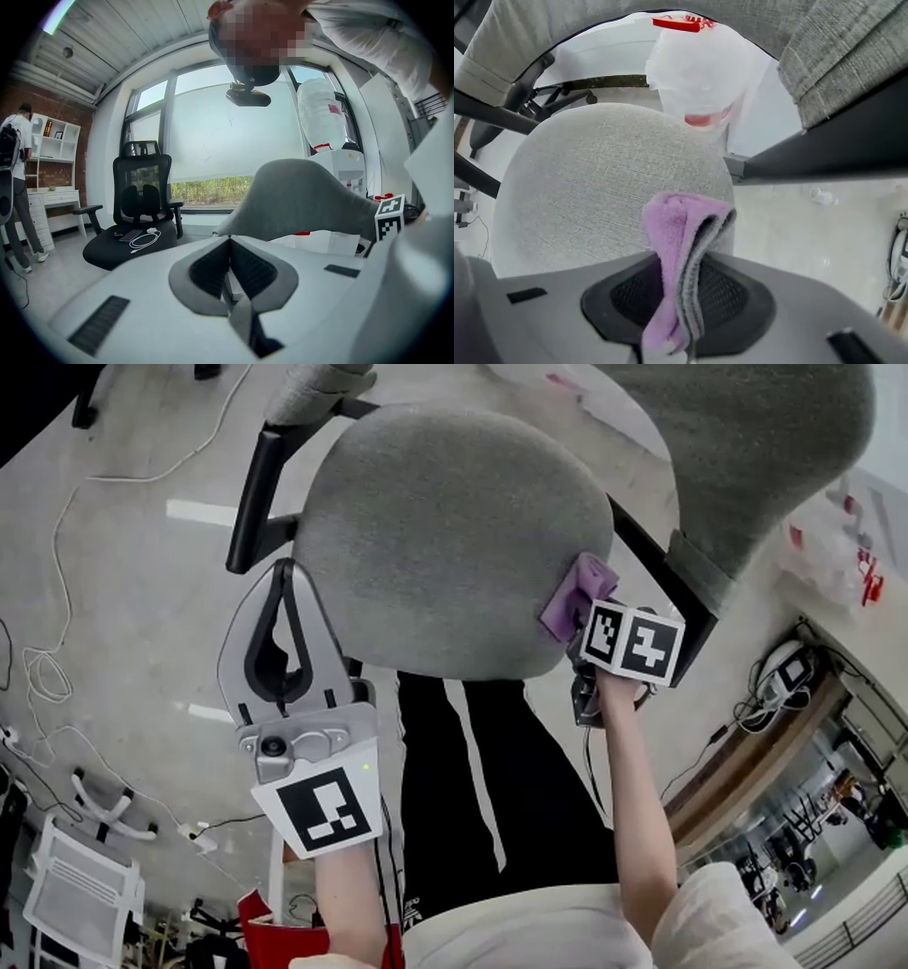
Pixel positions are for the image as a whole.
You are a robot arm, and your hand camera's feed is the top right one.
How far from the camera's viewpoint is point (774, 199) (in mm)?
561

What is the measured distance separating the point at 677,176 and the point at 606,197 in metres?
0.08

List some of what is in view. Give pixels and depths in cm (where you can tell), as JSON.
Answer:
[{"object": "white plastic bag", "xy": [700, 77], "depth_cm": 29.4}, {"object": "grey seat", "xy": [592, 191], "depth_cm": 15.0}, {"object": "purple cloth", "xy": [673, 227]}]

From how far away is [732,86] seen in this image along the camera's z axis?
331 millimetres

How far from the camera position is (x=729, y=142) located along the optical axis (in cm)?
60.3

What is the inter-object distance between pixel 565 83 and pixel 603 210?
1.30 m

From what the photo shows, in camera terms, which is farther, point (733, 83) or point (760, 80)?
point (733, 83)

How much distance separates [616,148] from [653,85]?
0.28m

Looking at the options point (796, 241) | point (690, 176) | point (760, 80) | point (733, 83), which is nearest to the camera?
point (690, 176)

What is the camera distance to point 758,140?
0.51m

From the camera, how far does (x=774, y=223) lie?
53.7 centimetres

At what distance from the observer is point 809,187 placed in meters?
0.56

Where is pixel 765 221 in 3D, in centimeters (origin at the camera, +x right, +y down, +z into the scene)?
(36.4, 16.7, 54.3)

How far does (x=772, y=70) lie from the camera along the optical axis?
0.776 ft

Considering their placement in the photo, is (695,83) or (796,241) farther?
(796,241)

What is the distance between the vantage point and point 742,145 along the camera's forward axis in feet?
1.84

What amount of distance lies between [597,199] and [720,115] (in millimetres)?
414

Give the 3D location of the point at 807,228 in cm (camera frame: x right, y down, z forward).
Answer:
(59.9, 21.9, 51.7)
